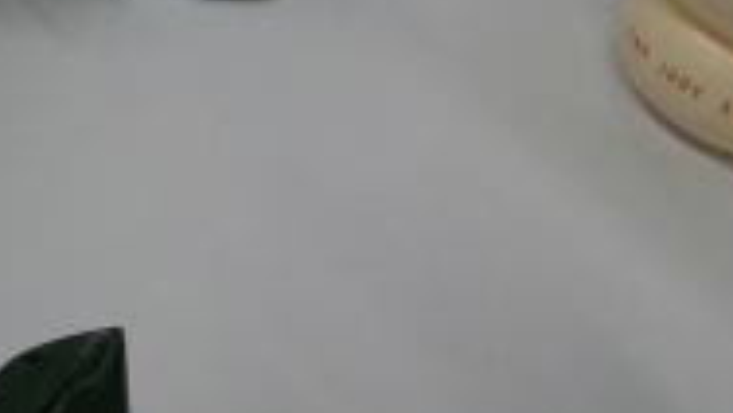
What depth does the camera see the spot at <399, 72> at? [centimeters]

26.5 cm from the camera.

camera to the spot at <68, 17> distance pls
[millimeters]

Close to 298 mm.

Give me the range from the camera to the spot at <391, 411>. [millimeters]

That's 183 mm.

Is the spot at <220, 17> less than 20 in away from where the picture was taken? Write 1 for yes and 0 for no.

1

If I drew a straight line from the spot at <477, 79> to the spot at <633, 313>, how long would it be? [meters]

Roughly 0.093 m in a straight line.

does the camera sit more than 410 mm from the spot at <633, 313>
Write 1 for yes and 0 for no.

0

